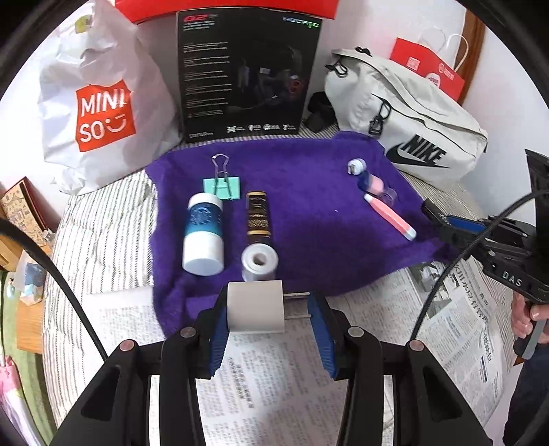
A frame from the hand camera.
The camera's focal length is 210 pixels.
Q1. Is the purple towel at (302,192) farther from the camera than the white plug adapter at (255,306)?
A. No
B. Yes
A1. B

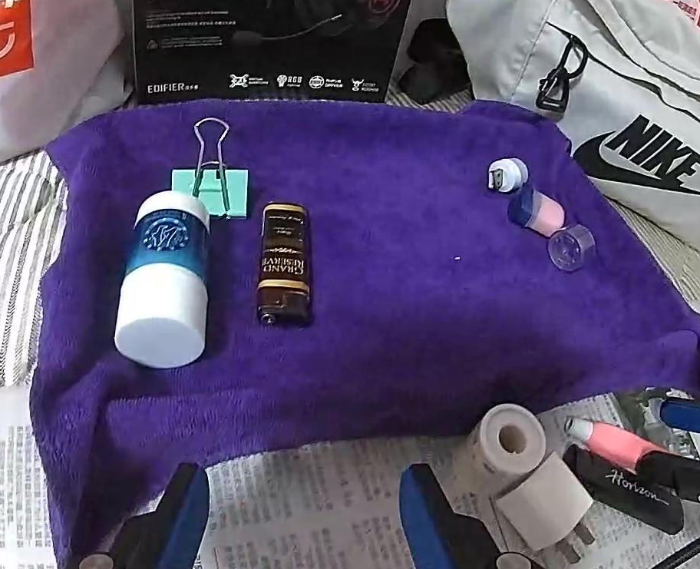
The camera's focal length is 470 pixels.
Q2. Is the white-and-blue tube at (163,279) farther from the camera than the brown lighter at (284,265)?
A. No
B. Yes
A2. A

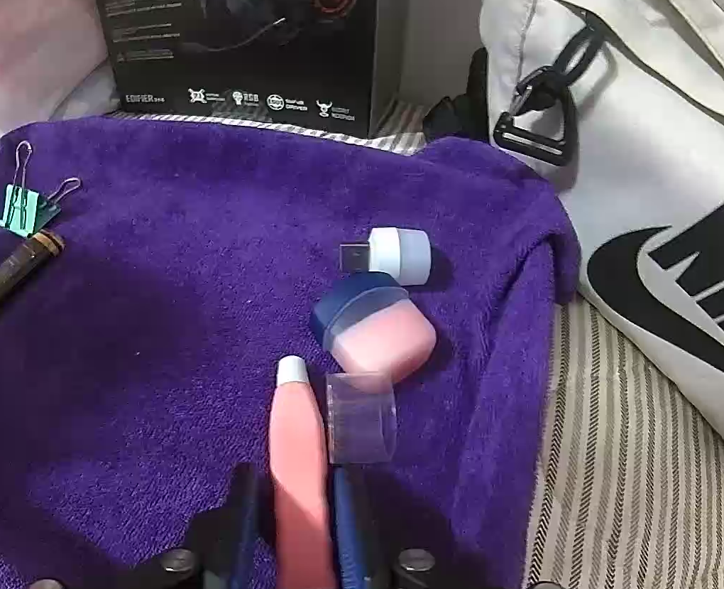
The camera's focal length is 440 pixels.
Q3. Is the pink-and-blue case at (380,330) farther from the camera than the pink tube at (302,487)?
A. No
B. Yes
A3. B

